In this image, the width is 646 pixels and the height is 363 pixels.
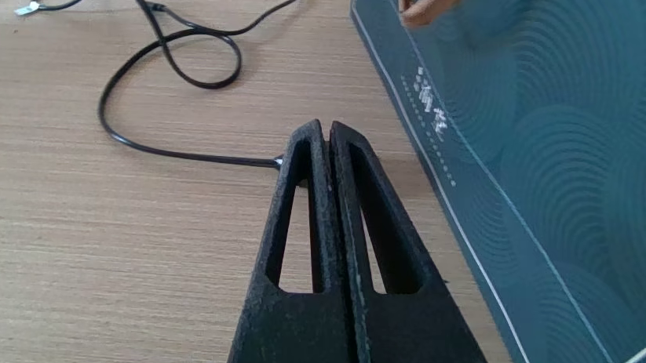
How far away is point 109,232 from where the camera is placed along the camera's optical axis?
0.268 meters

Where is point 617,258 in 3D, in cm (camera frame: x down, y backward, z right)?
(2.4, -16.2, 9.1)

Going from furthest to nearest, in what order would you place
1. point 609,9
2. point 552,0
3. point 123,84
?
1. point 123,84
2. point 552,0
3. point 609,9

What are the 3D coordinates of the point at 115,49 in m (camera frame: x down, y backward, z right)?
(-0.103, -0.373, -0.161)

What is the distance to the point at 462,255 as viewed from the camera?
0.275 metres

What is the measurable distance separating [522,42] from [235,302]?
17.1 centimetres

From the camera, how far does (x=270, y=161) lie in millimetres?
302

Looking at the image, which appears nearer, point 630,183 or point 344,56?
point 630,183

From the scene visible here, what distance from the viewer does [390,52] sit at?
1.095 ft

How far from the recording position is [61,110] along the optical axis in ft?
1.073

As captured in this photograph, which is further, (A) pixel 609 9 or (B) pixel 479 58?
(B) pixel 479 58

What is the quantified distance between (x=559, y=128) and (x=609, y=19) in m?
0.042

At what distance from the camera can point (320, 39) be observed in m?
0.392

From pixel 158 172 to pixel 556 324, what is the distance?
0.726 feet

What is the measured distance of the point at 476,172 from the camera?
9.61 inches

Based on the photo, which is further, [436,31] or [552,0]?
[436,31]

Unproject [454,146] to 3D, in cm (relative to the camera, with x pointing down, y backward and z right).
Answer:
(-1.9, -26.4, 6.8)

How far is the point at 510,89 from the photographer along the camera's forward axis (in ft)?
0.670

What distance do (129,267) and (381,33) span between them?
224 mm

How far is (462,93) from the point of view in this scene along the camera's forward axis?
0.245 meters

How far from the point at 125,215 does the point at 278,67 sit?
0.159 metres

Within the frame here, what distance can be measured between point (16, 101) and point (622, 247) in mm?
359

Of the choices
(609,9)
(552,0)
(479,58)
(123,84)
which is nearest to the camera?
(609,9)
